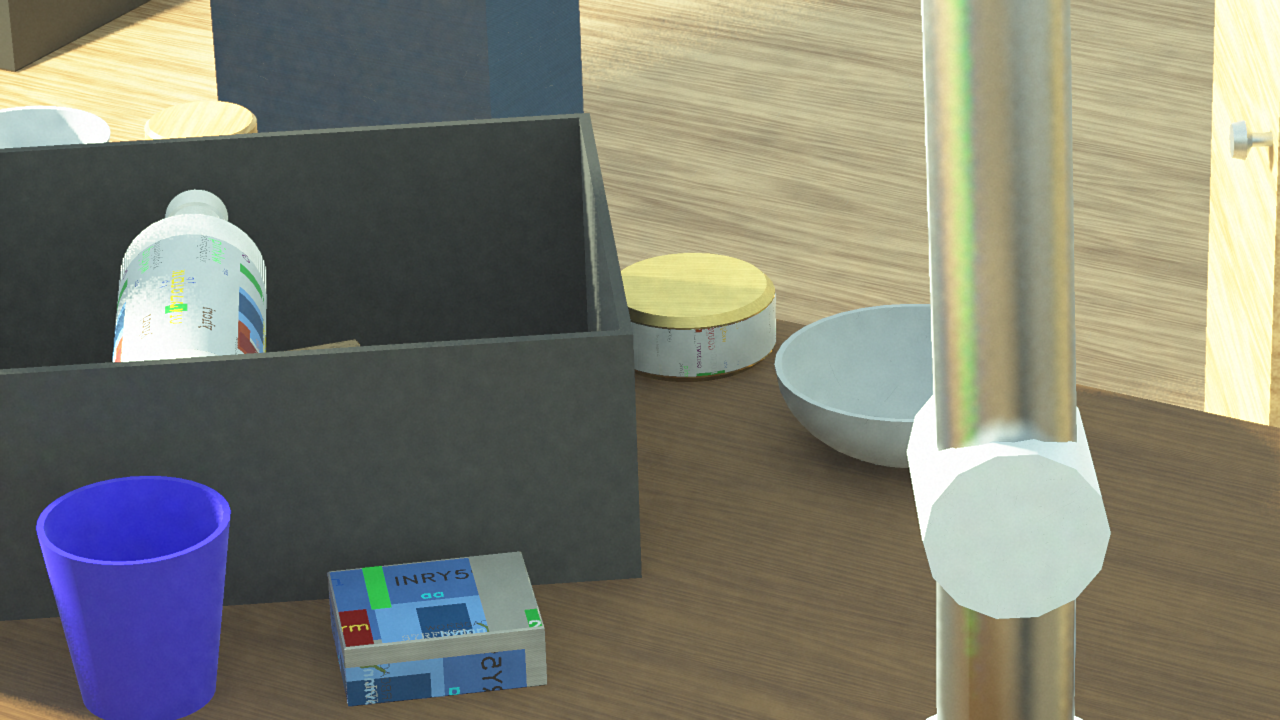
**Does the point at (986,161) sit beyond the 0.64 m mark from the camera? (Y/N)**
Y.

**Does the can at (699,316) appear deeper in the image than the cup at (140,592)? (Y/N)**
Y.

**Checking: how far is the point at (56,242) from my camera right now? Roughly is fine.**
2.1 m.

**What's the range from the camera to the box at (436,628)? Roughly is fine.**
1.8 m.

**Between the point at (173,587) and the point at (120,135), which is at greater depth?**
The point at (120,135).

